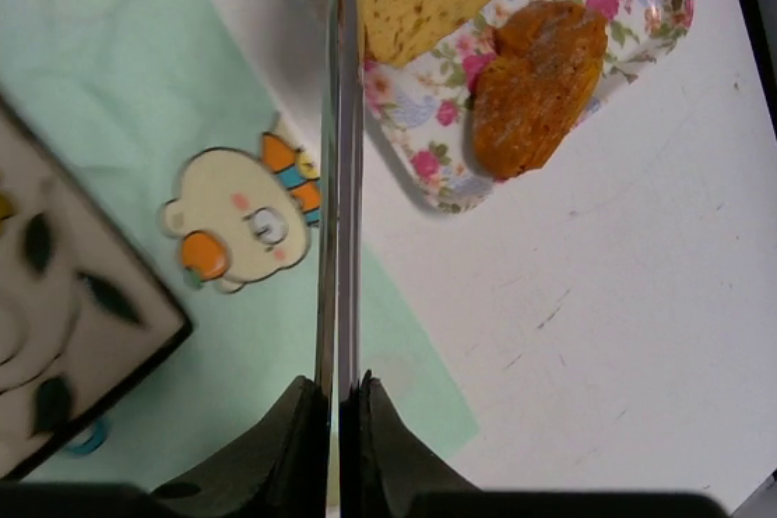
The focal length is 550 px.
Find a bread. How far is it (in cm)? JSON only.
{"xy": [534, 90], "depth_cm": 28.2}
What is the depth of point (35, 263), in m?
0.24
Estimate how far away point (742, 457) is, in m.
0.46
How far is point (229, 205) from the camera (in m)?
0.27
